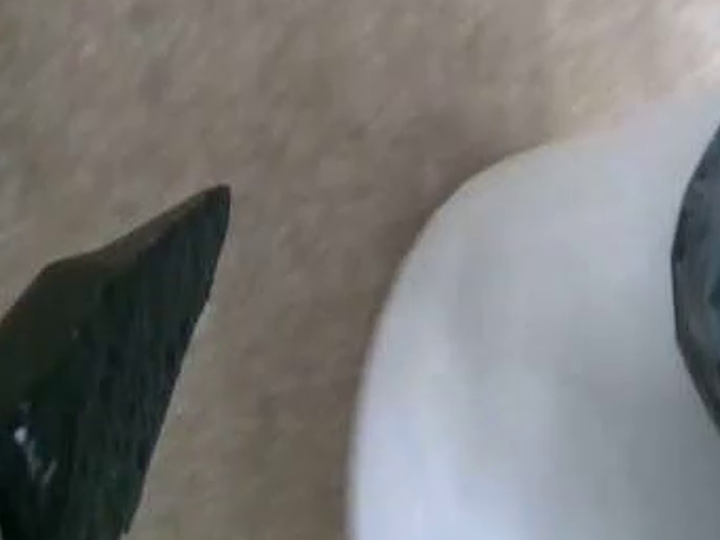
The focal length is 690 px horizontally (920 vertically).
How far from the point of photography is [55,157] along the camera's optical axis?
0.214 metres

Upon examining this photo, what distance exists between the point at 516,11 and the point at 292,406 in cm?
18.4

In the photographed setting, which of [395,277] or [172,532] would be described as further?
[395,277]

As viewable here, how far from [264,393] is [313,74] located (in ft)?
0.299

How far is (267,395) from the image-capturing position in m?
0.249

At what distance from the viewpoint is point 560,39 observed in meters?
0.347

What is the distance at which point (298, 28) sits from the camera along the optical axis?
26.0 centimetres

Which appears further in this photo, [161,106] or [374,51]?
[374,51]

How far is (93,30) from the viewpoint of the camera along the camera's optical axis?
0.220 meters

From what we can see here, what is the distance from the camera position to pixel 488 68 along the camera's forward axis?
31.6 cm

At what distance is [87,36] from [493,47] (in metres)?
0.180

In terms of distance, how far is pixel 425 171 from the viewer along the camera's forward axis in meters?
0.292

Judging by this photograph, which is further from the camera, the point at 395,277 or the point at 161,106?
the point at 395,277

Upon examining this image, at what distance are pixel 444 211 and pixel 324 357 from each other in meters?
0.063

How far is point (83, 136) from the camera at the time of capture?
0.218 metres

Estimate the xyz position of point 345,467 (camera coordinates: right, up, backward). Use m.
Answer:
(-0.004, -0.056, -0.264)

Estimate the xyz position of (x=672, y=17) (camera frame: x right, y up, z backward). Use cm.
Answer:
(20.2, 12.2, -41.0)

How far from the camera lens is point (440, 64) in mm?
300

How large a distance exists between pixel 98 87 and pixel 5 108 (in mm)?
26

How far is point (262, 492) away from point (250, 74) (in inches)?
4.36

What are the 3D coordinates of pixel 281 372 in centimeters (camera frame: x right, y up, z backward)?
(-2.7, -2.7, -25.2)
